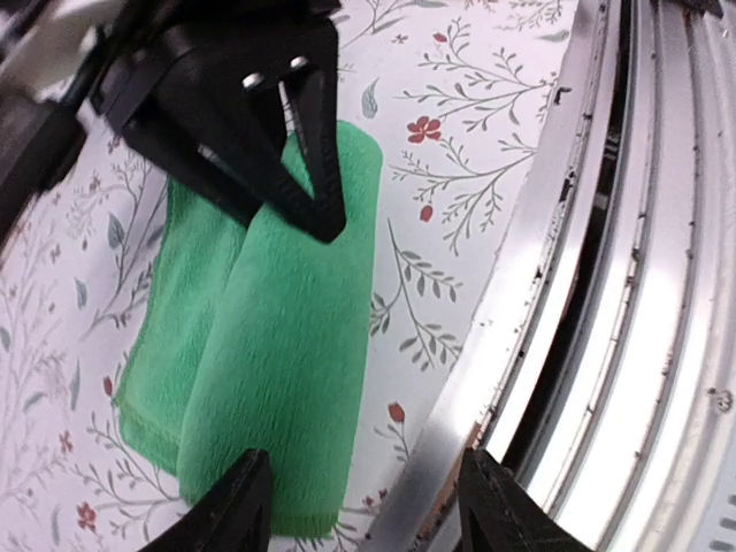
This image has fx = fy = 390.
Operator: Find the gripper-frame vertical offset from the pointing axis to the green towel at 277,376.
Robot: That's 14 mm up, gripper frame.
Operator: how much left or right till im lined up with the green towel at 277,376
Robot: Just about 25 mm to the left.
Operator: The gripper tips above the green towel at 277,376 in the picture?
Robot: No.
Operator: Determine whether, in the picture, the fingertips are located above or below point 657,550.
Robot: The fingertips appear above point 657,550 in the picture.
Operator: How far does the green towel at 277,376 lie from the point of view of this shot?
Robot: Roughly 107 mm from the viewpoint.
